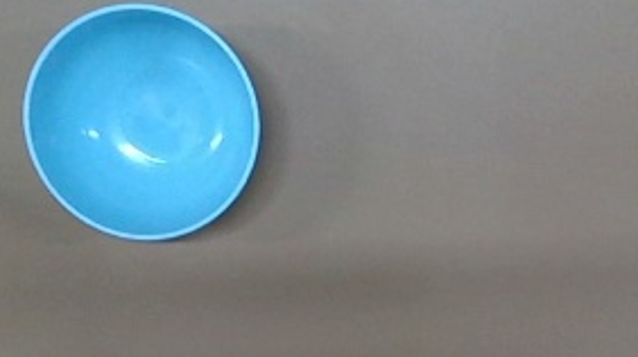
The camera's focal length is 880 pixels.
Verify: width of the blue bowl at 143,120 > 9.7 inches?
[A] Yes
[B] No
B

